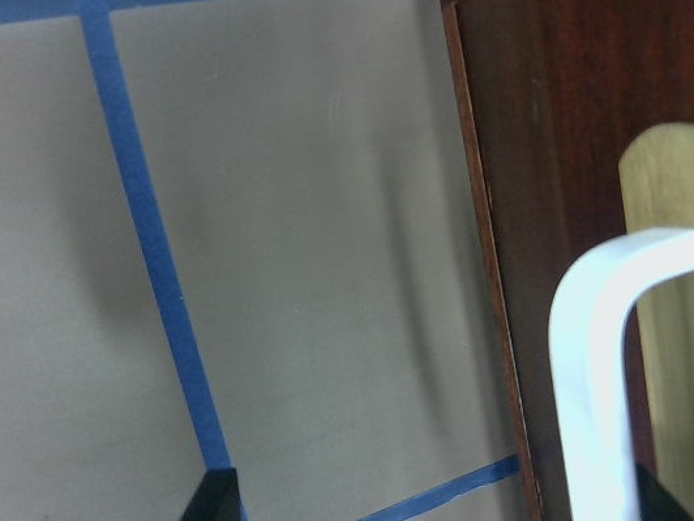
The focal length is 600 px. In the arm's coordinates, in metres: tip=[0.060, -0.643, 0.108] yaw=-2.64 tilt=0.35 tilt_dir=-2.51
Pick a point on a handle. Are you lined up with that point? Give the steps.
Handle: at (596, 392)
Where the gripper would land: (315, 378)
Error right in the image ≈ 0.025 m
Error up in the image ≈ 0.031 m (measured in the arm's xy plane; from this camera angle, the point appears below the landing spot)
Image right, in the arm's axes = (cos(yaw), sin(yaw)) = (cos(-2.64), sin(-2.64)) = (-0.877, -0.481)
Image up, in the arm's axes = (-sin(yaw), cos(yaw)) = (0.481, -0.877)
Move = error right * image right + error up * image up = 0.025 * (-0.877, -0.481) + 0.031 * (0.481, -0.877) = (-0.007, -0.039) m
Target = tip + move = (0.060, -0.643) + (-0.007, -0.039) = (0.053, -0.682) m
Length of the move = sqrt((-0.007)^2 + (-0.039)^2) = 0.040 m
Lined up (within 0.02 m)? 0.040 >= 0.02, so no
